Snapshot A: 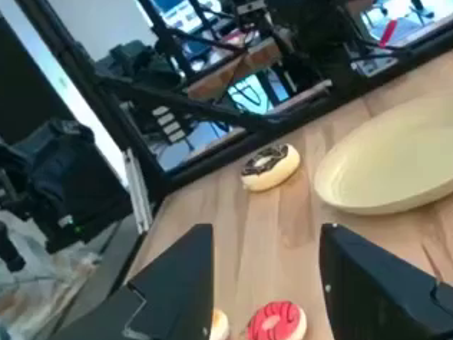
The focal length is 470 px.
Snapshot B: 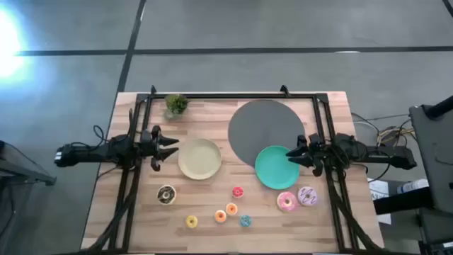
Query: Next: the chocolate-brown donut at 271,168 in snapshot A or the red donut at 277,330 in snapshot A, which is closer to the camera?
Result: the red donut
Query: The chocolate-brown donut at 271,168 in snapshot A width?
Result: 83 mm
